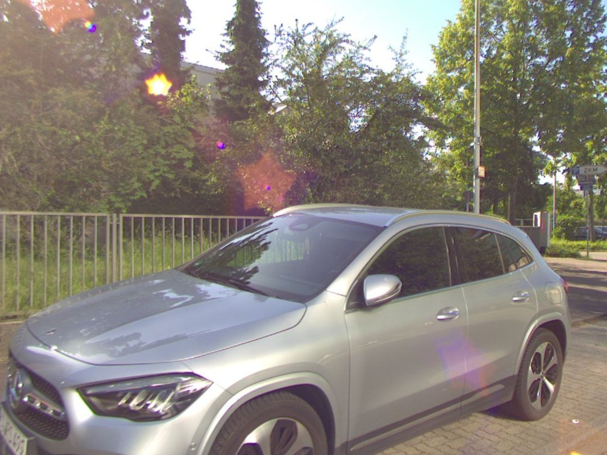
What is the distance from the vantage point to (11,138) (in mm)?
8126

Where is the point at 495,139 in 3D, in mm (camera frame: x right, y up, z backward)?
(8284, 3637, -23654)

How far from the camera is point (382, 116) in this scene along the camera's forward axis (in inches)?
493

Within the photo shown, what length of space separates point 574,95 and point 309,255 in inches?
872

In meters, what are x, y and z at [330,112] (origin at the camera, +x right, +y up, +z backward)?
(0.61, 2.49, -12.49)

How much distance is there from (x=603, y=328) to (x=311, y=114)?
711 cm

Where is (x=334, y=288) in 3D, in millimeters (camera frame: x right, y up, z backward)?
(255, -476, -4493)

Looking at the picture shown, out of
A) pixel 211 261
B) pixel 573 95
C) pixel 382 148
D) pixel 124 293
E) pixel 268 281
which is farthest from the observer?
pixel 573 95

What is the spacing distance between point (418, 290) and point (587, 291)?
9.03 meters

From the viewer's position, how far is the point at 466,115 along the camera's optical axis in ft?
78.7

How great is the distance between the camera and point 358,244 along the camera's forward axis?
11.1ft

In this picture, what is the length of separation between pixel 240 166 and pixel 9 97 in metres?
5.04

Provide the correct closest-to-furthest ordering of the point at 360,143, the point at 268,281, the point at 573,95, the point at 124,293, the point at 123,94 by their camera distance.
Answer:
the point at 124,293 < the point at 268,281 < the point at 123,94 < the point at 360,143 < the point at 573,95

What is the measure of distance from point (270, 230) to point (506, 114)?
2154 cm

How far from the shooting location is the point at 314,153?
1330 cm

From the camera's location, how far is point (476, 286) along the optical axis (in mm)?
3741

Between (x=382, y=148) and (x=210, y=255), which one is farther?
(x=382, y=148)

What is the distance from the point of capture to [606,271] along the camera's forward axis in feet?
49.3

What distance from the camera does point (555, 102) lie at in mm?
23230

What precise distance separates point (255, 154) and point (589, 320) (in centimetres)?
721

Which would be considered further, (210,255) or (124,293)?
(210,255)

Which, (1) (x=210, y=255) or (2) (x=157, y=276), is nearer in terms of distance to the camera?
(2) (x=157, y=276)

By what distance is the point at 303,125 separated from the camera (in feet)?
42.1
